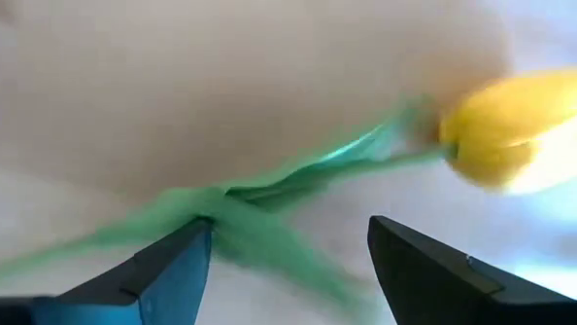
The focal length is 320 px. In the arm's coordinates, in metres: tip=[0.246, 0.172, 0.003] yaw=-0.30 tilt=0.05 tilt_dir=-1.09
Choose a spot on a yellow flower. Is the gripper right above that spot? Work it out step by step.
Yellow flower: pixel (504, 126)
Where the gripper would land: (289, 203)
Gap right in the picture ≈ 0.073 m
Gap up in the picture ≈ 0.032 m
Picture right, in the arm's axes = (cos(yaw), sin(yaw)) = (cos(-0.30), sin(-0.30)) = (0.955, -0.296)
Picture up, in the arm's axes = (-sin(yaw), cos(yaw)) = (0.296, 0.955)
Move = gap right * picture right + gap up * picture up = 0.073 * (0.955, -0.296) + 0.032 * (0.296, 0.955) = (0.079, 0.009) m
Target = tip + move = (0.246, 0.172) + (0.079, 0.009) = (0.325, 0.181) m
Length of the move = sqrt(0.079^2 + 0.009^2) = 0.080 m
Lined up (within 0.02 m)? 0.080 >= 0.02, so no
